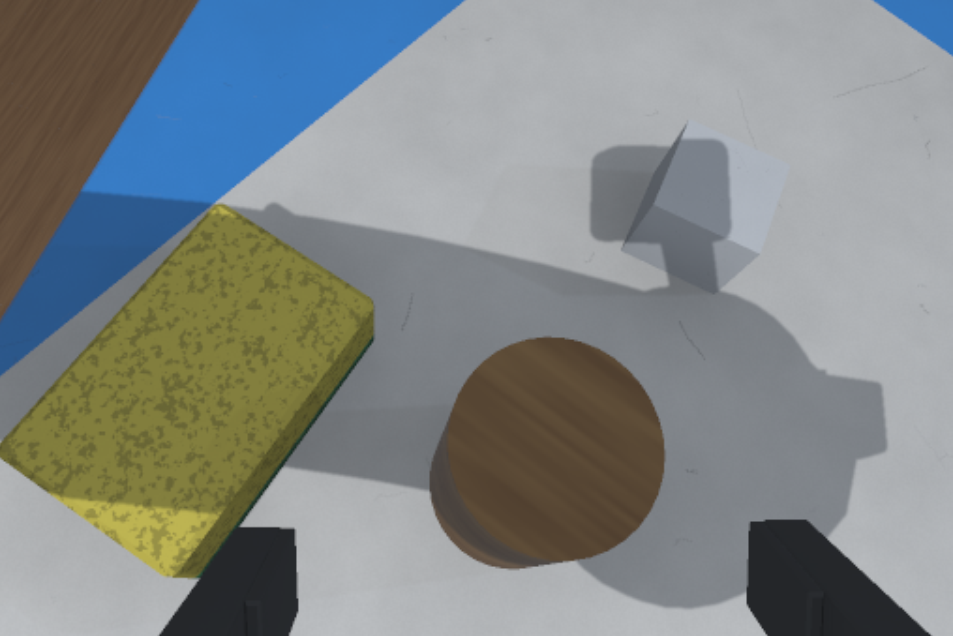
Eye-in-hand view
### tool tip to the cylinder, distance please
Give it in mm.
~44 mm.

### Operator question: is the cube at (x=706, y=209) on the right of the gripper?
Yes.

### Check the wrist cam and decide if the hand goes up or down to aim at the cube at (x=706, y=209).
Up.

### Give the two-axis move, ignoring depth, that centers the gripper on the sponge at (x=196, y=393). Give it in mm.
83 mm left; 9 mm up.

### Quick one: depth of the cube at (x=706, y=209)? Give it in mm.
~248 mm.

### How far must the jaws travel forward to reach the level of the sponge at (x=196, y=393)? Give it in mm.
~76 mm.

